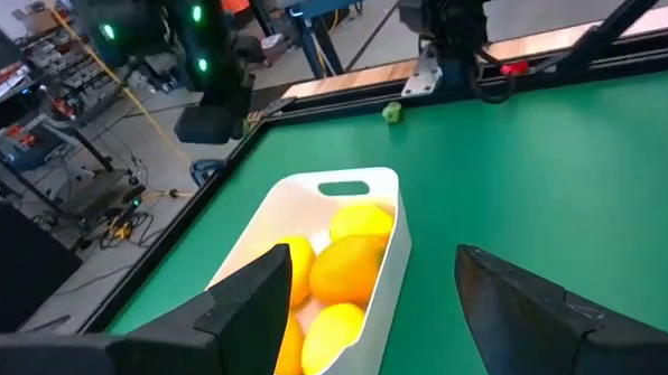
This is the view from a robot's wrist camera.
I need to know which is nearer the camera, the spot at pixel (x=295, y=341) or the spot at pixel (x=217, y=246).
Answer: The spot at pixel (x=295, y=341)
Which of these is closer to the viewer: the spot at pixel (x=257, y=343) or the spot at pixel (x=43, y=149)?
Answer: The spot at pixel (x=257, y=343)
Measured from the camera, is the spot at pixel (x=448, y=28) farther than the spot at pixel (x=541, y=169)? Write 1 for yes and 0 for no.
Answer: 1
What's the depth to the spot at pixel (x=269, y=279)?
Answer: 8.2 cm
What's the straight distance from the spot at pixel (x=295, y=341) over to the spot at pixel (x=448, y=28)?
Answer: 41.2 cm
